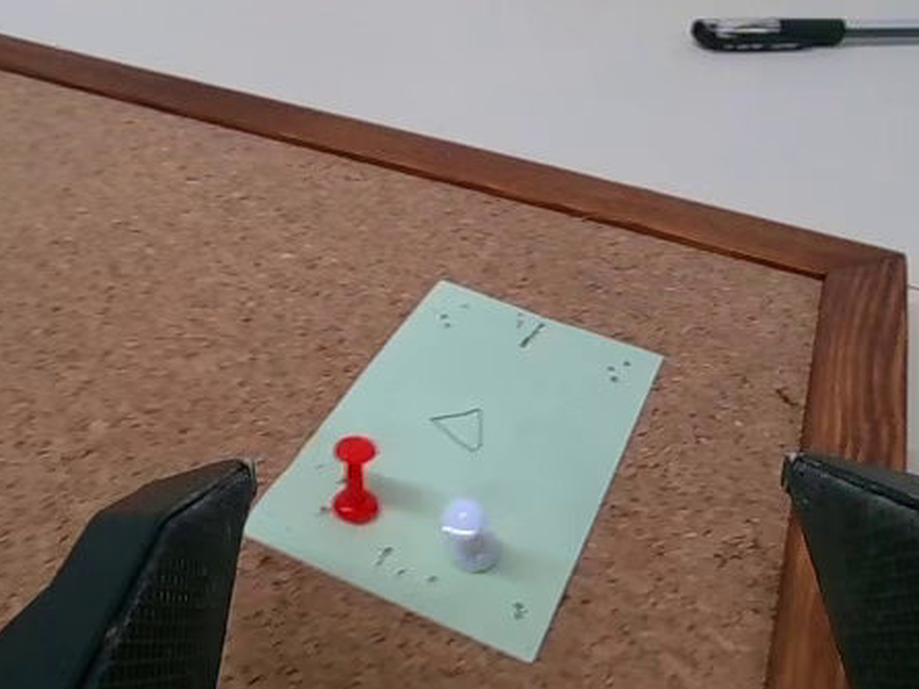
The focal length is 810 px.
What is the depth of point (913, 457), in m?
0.162
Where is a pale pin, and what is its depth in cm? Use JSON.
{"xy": [467, 533], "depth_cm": 12.5}
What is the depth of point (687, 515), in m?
0.135
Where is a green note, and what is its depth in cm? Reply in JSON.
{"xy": [455, 467], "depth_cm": 14.0}
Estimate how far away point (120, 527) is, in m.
0.077
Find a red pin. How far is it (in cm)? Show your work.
Position in the image: (354, 480)
Endpoints: (355, 437), (355, 523)
Span in the image = 523 - 437 = 86 px
Real span ~ 1.4 cm
Depth = focal length * real span / span in the image = 810 * 1.4 / 86 = 13.2 cm
